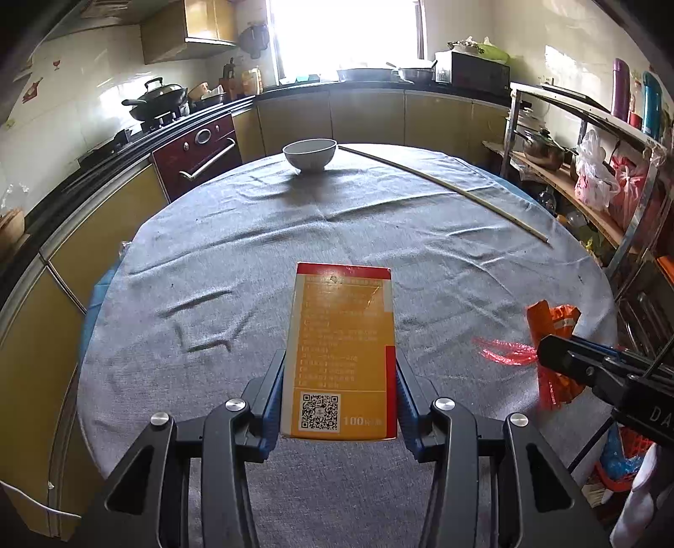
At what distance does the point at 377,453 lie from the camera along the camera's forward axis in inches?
6.40

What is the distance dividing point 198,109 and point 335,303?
1.89 metres

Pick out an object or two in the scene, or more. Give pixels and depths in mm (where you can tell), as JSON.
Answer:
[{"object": "metal shelf", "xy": [569, 188]}, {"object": "round table", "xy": [295, 236], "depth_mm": 351}, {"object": "white bowl", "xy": [310, 153], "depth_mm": 458}, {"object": "long thin stick", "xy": [448, 186], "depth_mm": 435}]

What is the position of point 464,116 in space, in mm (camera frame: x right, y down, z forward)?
(748, -1012, 1122)

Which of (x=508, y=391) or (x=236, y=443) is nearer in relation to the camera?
(x=236, y=443)

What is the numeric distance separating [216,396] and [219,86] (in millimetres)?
1836

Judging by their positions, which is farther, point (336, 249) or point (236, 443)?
point (336, 249)

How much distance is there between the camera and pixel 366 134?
1.29 meters

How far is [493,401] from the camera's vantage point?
0.18 meters

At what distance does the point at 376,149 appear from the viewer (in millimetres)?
605

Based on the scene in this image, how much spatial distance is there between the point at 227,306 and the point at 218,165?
33.69 inches

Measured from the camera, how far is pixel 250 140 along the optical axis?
1177mm

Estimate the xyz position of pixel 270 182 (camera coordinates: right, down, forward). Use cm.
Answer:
(-13.9, -22.4, 49.8)

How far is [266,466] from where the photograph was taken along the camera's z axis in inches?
6.25

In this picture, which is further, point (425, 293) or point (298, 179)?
point (298, 179)

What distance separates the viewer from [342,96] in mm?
1145

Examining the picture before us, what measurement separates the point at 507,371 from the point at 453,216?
25.9cm

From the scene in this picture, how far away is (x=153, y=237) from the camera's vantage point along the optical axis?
1.333ft
